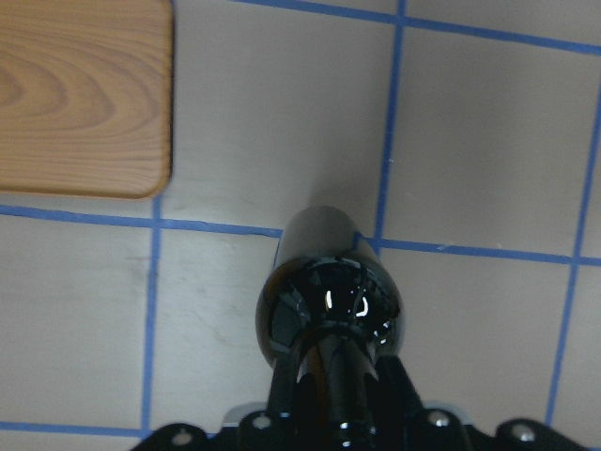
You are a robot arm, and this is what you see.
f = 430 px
[request] What is the distance between the camera and the point at column 528, row 86? Tell me briefly.
[reply] I'd say 19.1 inches.
[request] Need the farther of the bottle near column 328, row 301 and the tray near column 79, row 93 from the camera. Tell me briefly.
[reply] The tray, it's more distant.
[request] Guess how far the point at column 520, row 117 is from the lens. Tell me briefly.
[reply] Close to 19.2 inches.
[request] Is the point at column 450, row 139 at less than 45 inches from the camera?
[reply] yep
[request] The point at column 246, row 370: more than 9 inches from the lens or not?
[reply] yep
[request] Estimate how far from the lens the point at column 350, row 206 is. Tell me briefly.
[reply] Close to 18.9 inches.
